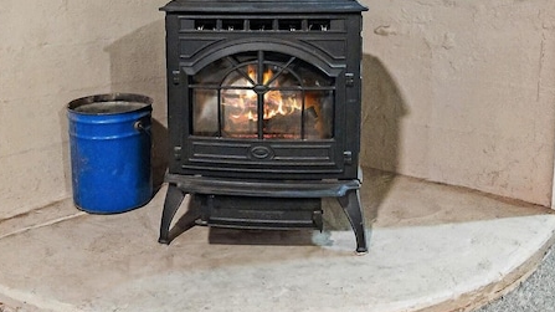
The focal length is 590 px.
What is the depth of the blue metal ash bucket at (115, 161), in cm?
195.0
